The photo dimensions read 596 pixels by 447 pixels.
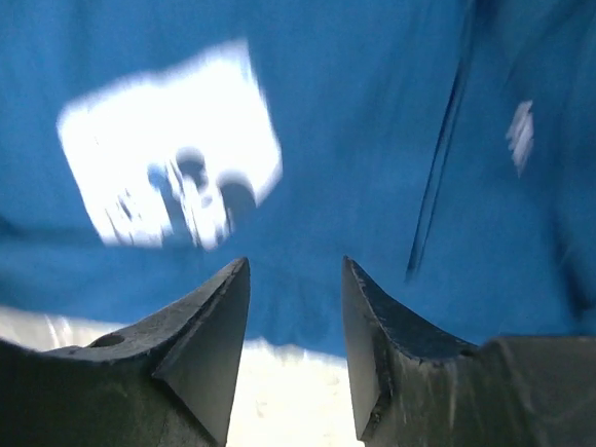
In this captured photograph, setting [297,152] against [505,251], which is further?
[297,152]

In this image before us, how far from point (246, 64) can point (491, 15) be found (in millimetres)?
121

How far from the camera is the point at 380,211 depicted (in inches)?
8.40

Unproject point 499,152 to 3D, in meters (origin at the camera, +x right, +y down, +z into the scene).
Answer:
(0.091, -0.032, 0.178)

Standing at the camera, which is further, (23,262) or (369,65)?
(23,262)

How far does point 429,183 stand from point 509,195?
3.7 cm

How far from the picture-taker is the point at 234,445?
0.35m

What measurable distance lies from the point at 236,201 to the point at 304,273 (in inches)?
2.41

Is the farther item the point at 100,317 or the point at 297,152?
the point at 100,317

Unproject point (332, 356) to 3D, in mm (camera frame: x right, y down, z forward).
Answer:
(23, 87, 266)

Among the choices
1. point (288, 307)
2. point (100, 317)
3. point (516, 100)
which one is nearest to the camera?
point (516, 100)

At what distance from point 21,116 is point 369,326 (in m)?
0.34

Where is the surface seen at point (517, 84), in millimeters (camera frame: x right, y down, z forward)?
(93, -59, 166)

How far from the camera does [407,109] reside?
0.622ft

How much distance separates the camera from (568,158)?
0.550 ft

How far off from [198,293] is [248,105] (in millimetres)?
143

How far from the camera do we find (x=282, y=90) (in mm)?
213

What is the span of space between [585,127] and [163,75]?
0.22 meters

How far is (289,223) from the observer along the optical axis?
0.24 m

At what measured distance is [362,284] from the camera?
0.379ft

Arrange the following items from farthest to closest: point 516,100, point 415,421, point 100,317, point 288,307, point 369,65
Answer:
point 100,317, point 288,307, point 369,65, point 516,100, point 415,421

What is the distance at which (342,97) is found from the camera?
20.1cm

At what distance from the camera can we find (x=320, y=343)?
264 mm
